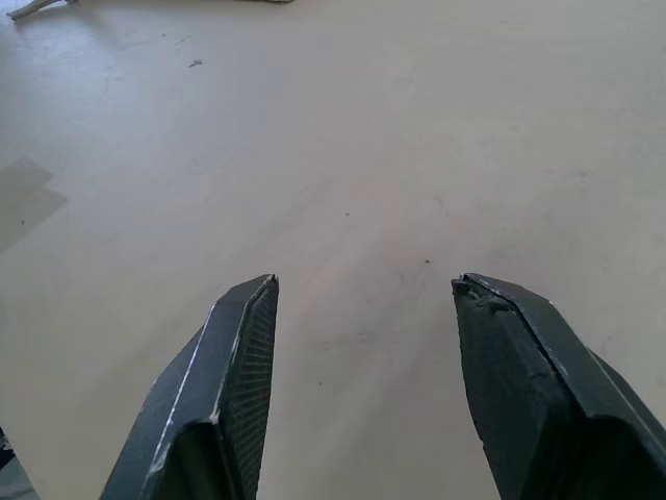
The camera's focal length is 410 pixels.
Operator: Please tell me the depth of the spot at pixel x=603, y=194 as seen from the camera. Give it in inches.
Robot: 5.7 in
Operator: Please tell me the depth of the spot at pixel x=505, y=258 as seen from the camera. Give it in inches.
Robot: 5.3 in
Operator: Please tell me the depth of the spot at pixel x=180, y=211 as seen from the camera. Give it in inches.
Robot: 6.9 in
Operator: Please tell me the depth of the spot at pixel x=644, y=425 as seen from the camera. Give it in inches.
Robot: 2.2 in
Operator: Please tell me the depth of the spot at pixel x=184, y=369 as seen from the camera. Give it in inches.
Robot: 2.5 in
Operator: Please tell me the depth of the spot at pixel x=337, y=189 as seen from the camera. Give it in inches.
Robot: 6.7 in
